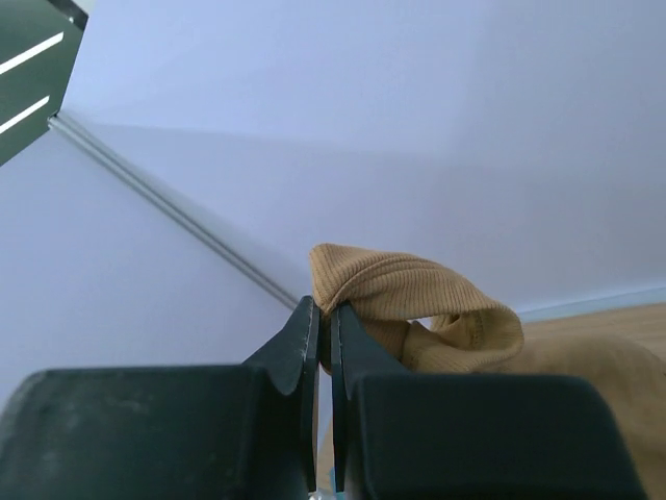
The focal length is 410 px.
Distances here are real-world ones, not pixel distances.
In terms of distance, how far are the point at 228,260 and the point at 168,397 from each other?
3.452 ft

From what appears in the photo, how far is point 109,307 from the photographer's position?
85.0 centimetres

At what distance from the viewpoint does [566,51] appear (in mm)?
455

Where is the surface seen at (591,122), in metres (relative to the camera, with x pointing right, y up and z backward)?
(0.321, 0.159, -0.504)

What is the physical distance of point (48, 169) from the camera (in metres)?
0.842

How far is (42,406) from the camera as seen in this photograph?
0.032 m

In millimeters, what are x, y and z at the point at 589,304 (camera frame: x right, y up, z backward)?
(463, -100, -733)

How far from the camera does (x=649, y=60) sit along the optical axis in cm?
43.6

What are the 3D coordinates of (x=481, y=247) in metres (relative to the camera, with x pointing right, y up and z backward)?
(0.265, 0.004, -0.734)

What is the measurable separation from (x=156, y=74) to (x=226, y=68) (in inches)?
5.76

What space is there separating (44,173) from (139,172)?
18.2cm

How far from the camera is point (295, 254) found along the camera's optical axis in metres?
0.967

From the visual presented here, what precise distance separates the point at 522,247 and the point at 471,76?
0.322 meters

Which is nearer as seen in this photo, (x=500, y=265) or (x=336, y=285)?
(x=336, y=285)

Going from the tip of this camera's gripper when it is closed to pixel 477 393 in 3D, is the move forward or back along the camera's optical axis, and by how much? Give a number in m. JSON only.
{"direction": "back", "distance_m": 0.116}

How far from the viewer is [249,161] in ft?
2.549

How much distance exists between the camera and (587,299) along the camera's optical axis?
0.735 meters

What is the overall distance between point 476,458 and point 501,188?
65.2 cm

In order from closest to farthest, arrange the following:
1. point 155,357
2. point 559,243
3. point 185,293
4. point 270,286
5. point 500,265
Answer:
point 559,243 → point 500,265 → point 155,357 → point 185,293 → point 270,286

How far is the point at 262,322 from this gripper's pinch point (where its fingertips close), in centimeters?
96.2

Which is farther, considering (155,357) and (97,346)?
(155,357)

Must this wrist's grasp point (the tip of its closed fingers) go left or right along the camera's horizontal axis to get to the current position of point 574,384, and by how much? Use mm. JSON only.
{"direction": "right", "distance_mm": 23}

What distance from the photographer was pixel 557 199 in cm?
60.5

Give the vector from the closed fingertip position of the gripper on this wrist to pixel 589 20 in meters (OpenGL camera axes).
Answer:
(0.272, 0.260, -0.277)

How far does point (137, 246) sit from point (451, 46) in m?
0.765

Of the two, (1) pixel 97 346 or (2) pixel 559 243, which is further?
(1) pixel 97 346

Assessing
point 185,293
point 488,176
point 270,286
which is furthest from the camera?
point 270,286
